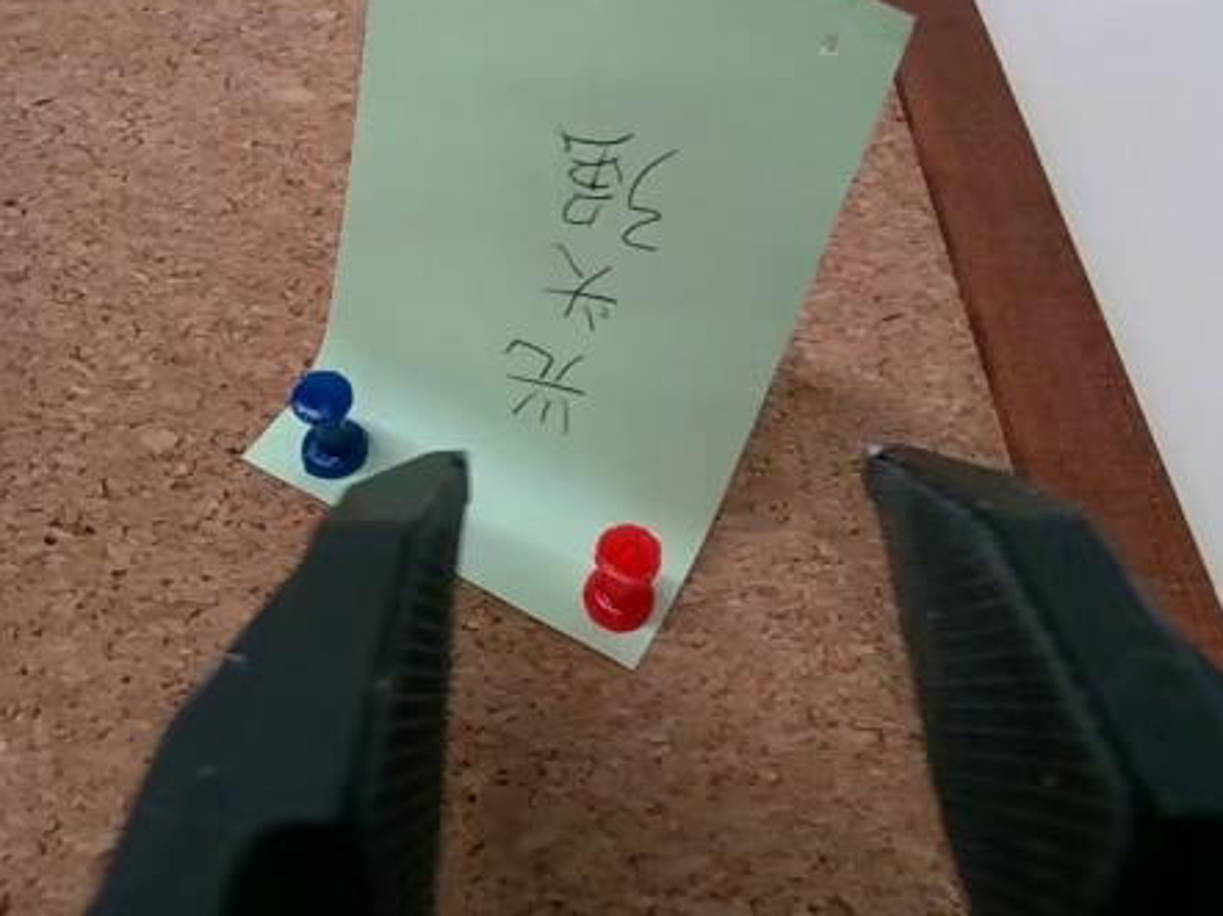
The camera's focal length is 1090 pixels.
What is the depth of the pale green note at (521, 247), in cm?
11.4
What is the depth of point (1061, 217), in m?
0.15
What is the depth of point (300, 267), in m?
0.14
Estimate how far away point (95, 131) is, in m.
0.15
